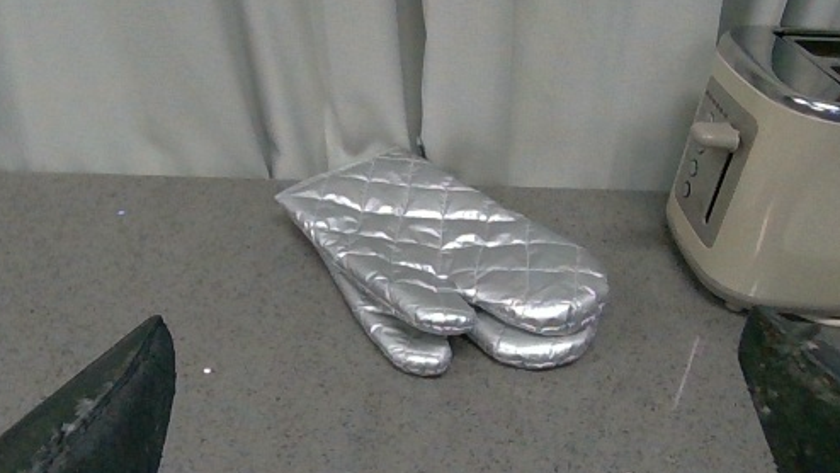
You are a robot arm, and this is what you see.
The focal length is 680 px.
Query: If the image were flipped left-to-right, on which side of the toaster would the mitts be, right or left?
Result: Right
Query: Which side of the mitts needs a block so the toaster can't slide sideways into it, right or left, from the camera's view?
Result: Right
